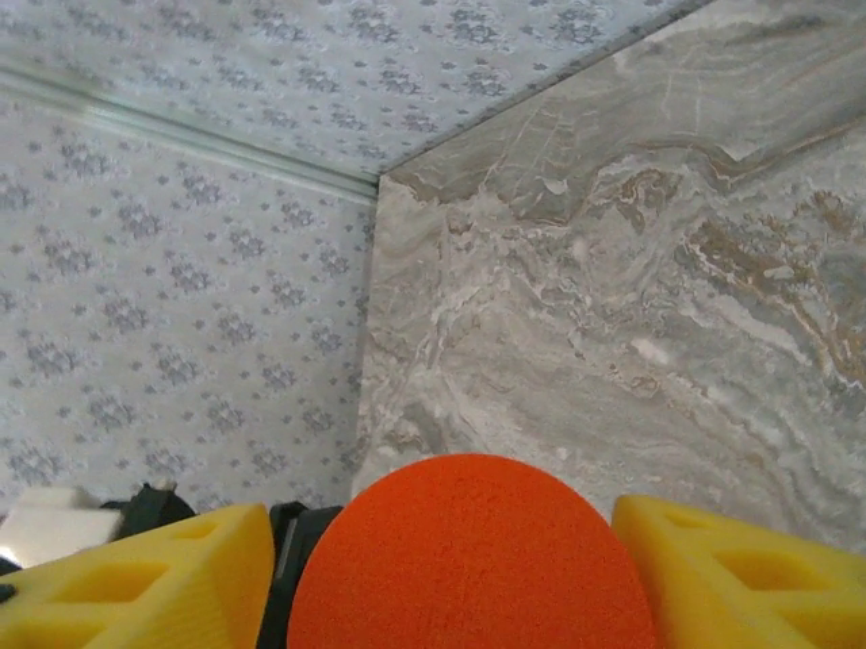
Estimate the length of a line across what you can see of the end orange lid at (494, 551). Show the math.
Real size ~ 4.6 cm
Edges: (313, 551), (625, 551)
Size in the image = 625 - 313 = 312 px
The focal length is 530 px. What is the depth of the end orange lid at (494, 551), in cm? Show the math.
Depth = focal length * real size / size in the image = 530 * 4.6 / 312 = 7.8 cm
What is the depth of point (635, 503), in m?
0.085
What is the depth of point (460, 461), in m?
0.086
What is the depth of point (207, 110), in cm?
63.4
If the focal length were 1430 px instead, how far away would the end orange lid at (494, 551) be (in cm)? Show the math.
Depth = focal length * real size / size in the image = 1430 * 4.6 / 312 = 21.1 cm
